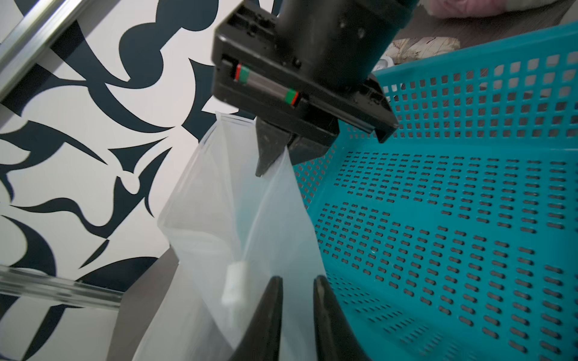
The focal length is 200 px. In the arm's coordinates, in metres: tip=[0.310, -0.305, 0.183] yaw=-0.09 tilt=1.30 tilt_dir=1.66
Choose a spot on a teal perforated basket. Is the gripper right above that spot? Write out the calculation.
Teal perforated basket: at (444, 212)
Where the gripper would land: (388, 338)
Offset right in the image ≈ 0.095 m
Offset up in the image ≈ 0.098 m
Image right, in the arm's axes = (cos(yaw), sin(yaw)) = (cos(-0.09), sin(-0.09)) = (0.996, -0.090)
Image up, in the arm's axes = (-sin(yaw), cos(yaw)) = (0.090, 0.996)
Move = offset right × image right + offset up × image up = 0.095 × (0.996, -0.090) + 0.098 × (0.090, 0.996) = (0.103, 0.089) m
New position = tip + move = (0.310, -0.305) + (0.103, 0.089) = (0.413, -0.216) m
Length of the move = √(0.103² + 0.089²) = 0.136 m
Lined up (within 0.02 m)? 0.136 ≥ 0.02, so no
